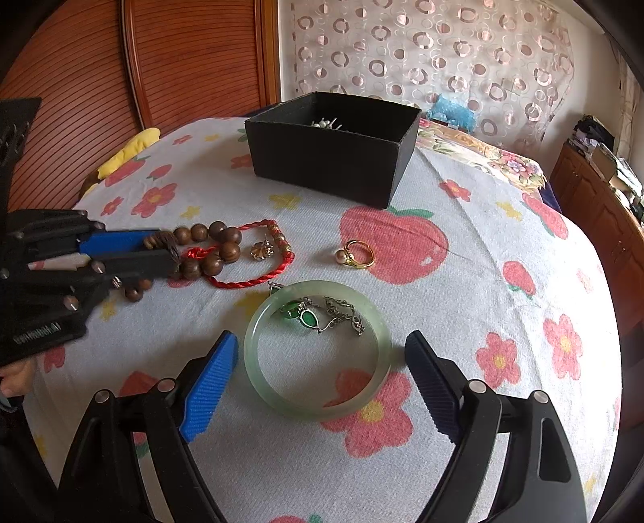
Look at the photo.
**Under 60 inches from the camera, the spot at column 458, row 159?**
yes

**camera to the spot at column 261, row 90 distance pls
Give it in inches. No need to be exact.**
41 inches

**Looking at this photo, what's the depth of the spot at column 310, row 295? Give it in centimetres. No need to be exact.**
13 centimetres

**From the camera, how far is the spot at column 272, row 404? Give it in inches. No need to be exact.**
4 inches

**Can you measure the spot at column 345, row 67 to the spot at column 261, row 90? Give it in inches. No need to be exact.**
38 inches

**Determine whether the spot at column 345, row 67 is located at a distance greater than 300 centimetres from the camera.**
no

